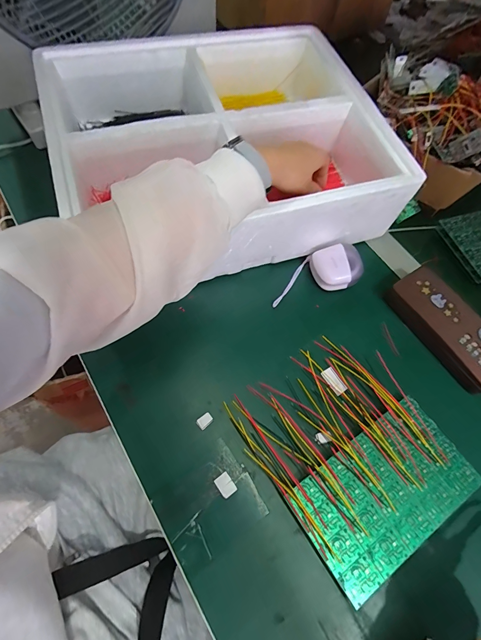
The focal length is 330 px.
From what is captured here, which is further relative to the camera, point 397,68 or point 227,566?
point 397,68

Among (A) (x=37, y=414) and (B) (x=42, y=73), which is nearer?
(B) (x=42, y=73)

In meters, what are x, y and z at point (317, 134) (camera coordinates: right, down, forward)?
(0.106, -0.257, 0.449)

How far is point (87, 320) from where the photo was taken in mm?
232

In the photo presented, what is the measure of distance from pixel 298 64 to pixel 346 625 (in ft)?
2.25

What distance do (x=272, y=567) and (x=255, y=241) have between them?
31.8cm

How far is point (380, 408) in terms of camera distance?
348 mm

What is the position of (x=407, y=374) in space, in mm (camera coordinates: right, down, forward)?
(192, 63, 374)

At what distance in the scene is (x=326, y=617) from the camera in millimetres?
281

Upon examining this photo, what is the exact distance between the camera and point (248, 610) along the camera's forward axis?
278mm

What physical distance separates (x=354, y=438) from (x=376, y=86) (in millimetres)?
515

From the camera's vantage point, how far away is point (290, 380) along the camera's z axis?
361 millimetres

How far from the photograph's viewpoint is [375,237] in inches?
17.69

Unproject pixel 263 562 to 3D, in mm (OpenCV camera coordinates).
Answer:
(21, 220, 294)

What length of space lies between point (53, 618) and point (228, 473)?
16.8 cm

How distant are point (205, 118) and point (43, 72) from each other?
195mm

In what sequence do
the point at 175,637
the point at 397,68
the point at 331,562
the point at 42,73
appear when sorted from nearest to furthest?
1. the point at 331,562
2. the point at 175,637
3. the point at 42,73
4. the point at 397,68

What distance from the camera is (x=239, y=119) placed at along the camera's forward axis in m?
0.39

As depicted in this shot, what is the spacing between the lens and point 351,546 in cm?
29.3

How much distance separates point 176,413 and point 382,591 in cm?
24.9

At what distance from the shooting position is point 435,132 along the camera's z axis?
0.42 m

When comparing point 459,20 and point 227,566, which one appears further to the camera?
point 459,20

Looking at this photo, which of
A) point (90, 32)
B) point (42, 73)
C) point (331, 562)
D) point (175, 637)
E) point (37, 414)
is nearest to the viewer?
point (331, 562)
